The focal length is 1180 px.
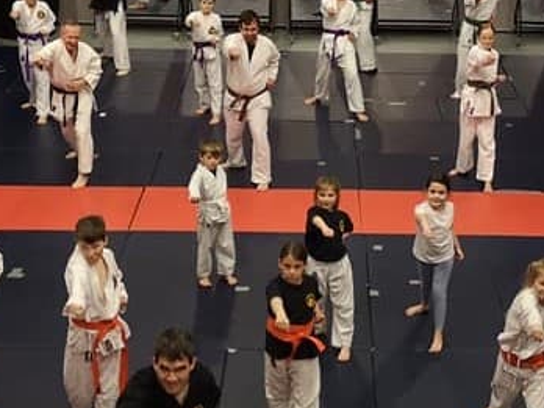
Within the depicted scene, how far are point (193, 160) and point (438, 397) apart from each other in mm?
4542

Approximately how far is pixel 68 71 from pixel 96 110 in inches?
92.4

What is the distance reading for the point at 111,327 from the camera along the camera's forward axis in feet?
20.0

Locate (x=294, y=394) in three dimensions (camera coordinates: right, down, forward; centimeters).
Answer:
(12, 101, 622)

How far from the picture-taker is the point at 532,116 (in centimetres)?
1231

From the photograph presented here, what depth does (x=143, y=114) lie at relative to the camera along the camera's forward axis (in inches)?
480

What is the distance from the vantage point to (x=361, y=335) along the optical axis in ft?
25.5

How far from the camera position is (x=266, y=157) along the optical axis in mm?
10144

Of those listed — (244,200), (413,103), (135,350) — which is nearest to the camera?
(135,350)

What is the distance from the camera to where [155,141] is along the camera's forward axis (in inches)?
450

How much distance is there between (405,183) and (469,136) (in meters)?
0.69

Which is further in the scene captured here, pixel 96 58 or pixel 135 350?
pixel 96 58

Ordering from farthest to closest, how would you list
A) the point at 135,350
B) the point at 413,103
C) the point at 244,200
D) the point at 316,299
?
1. the point at 413,103
2. the point at 244,200
3. the point at 135,350
4. the point at 316,299

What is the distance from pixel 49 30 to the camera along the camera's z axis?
1194 cm

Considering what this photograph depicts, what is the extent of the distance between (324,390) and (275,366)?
94cm

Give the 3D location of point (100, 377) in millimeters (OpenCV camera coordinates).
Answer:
(-908, 921, 6240)

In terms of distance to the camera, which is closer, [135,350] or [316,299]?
[316,299]

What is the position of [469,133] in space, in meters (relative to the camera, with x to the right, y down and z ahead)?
(1.72, -0.61, 10.31)

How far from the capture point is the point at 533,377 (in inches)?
241

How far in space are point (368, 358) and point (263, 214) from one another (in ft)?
8.21

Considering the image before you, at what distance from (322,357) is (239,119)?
3.25 metres

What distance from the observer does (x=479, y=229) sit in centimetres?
949
